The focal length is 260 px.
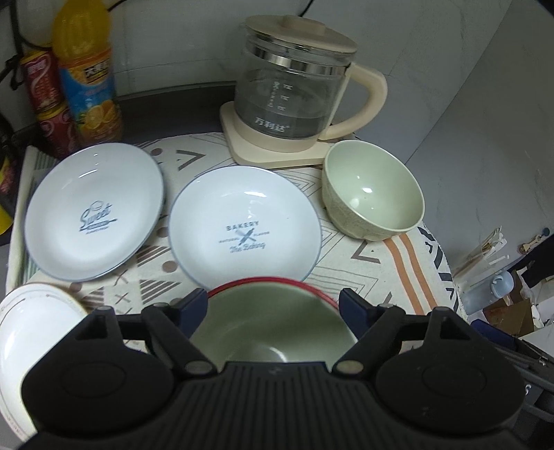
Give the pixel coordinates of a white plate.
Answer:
(31, 332)

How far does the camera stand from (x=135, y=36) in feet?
0.891

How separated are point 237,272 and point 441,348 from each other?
251mm

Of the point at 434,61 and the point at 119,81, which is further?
the point at 434,61

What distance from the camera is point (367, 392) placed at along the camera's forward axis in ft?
0.161

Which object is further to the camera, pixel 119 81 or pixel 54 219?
pixel 119 81

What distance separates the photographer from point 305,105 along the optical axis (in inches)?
12.10

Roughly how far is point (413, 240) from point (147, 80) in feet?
1.720

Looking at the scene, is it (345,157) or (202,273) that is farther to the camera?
(345,157)

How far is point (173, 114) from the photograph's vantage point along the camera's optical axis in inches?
15.41

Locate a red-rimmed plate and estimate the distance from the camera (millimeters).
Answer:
(263,281), 205 millimeters

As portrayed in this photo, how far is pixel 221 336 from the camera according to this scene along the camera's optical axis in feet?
0.694

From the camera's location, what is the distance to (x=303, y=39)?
0.231 metres

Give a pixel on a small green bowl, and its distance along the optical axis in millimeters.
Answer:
(374, 197), 386 millimeters

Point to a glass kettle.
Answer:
(294,93)

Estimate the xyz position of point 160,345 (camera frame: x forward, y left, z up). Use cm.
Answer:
(7.1, 3.7, -3.6)

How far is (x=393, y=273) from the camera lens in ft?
1.115

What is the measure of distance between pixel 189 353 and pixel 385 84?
37.7 cm

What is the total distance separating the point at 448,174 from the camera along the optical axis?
82.0cm

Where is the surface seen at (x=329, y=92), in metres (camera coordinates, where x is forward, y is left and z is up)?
(0.306, -0.072, 0.186)

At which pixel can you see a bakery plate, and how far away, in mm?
(244, 227), 323 mm

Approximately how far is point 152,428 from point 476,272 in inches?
33.14
